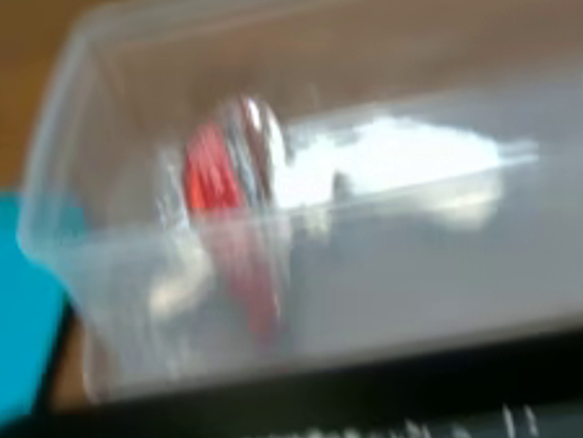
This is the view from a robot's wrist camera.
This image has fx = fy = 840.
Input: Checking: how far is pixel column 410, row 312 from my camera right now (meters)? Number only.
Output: 0.355
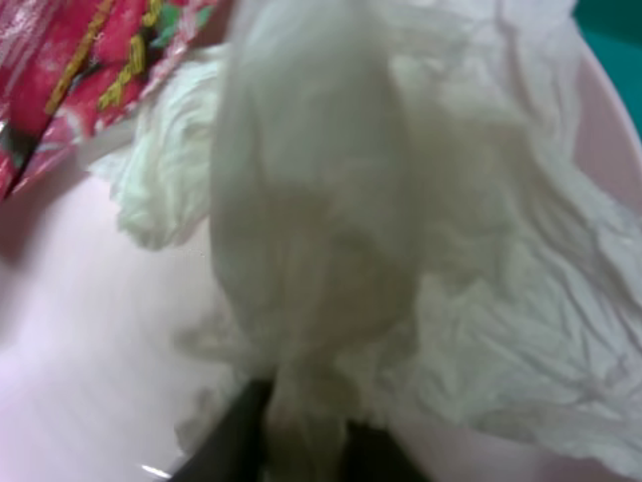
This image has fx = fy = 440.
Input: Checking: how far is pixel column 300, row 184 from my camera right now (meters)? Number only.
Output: 0.098
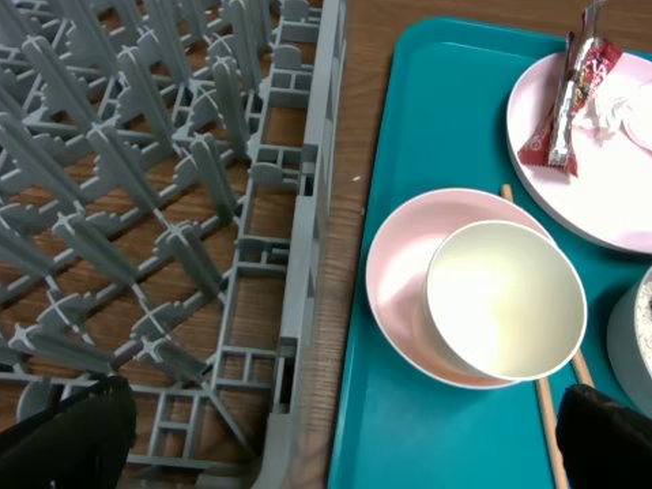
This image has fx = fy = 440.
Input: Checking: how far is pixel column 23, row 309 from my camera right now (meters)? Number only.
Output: 0.282
